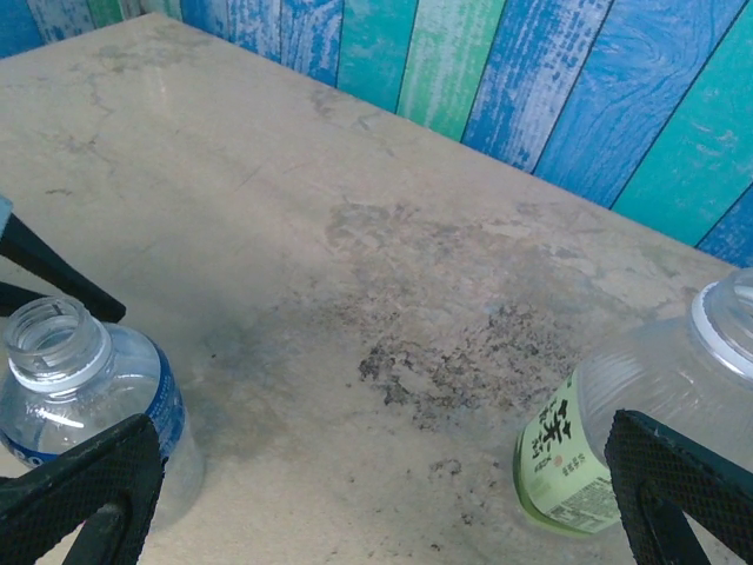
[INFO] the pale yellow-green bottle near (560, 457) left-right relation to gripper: Right.
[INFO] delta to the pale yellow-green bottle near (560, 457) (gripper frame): 8.5 cm right; 10.2 cm down; 8.5 cm forward.
